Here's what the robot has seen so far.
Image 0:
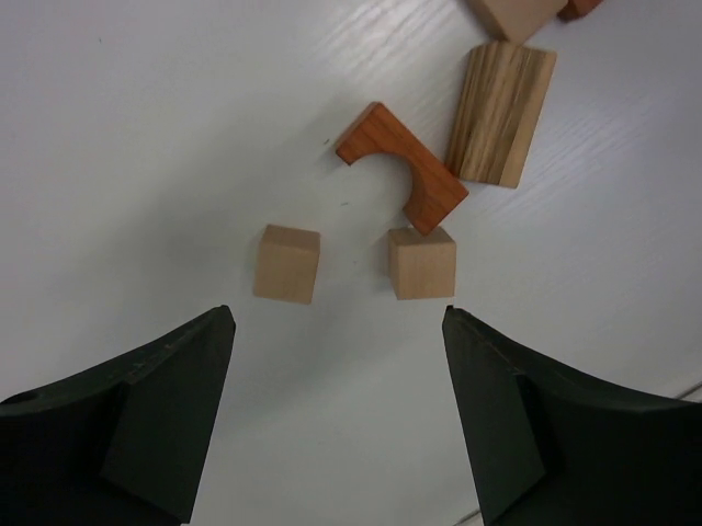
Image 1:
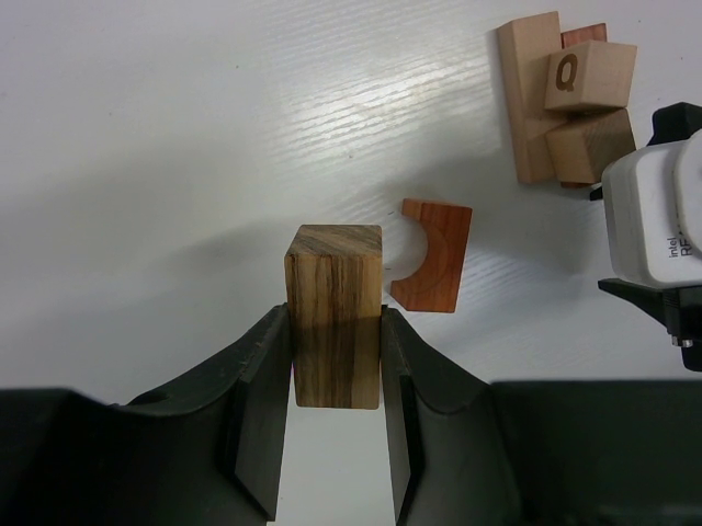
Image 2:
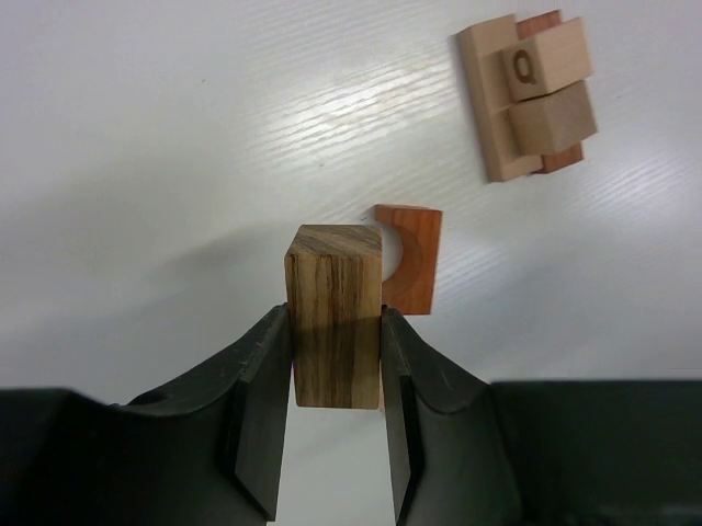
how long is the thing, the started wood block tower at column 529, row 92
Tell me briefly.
Roughly 9 centimeters at its longest.

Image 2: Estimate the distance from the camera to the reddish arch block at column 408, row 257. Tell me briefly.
Somewhere near 25 centimeters.

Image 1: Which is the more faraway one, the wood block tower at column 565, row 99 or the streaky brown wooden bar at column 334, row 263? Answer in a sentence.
The wood block tower lies farther out.

